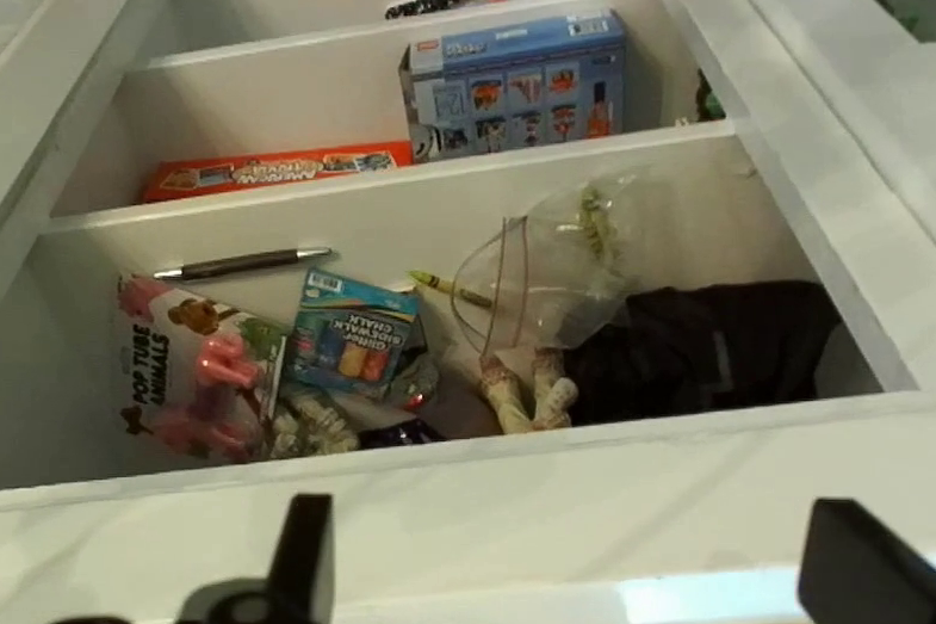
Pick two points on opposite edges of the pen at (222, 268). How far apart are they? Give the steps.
Actual size ≈ 13.8 cm
Edges: (156, 279), (332, 250)
Size in pixels = √((332 - 156)² + (279 - 250)²) = 178 px
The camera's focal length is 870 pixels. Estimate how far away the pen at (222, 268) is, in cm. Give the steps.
Depth = focal length · actual size / size in pixels = 870 · 13.8 / 178 = 67.4 cm
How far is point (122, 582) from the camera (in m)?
0.33
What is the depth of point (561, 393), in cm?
67.0
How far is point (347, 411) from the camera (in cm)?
73.8
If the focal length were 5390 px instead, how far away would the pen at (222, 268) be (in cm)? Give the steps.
Depth = focal length · actual size / size in pixels = 5390 · 13.8 / 178 = 417.9 cm
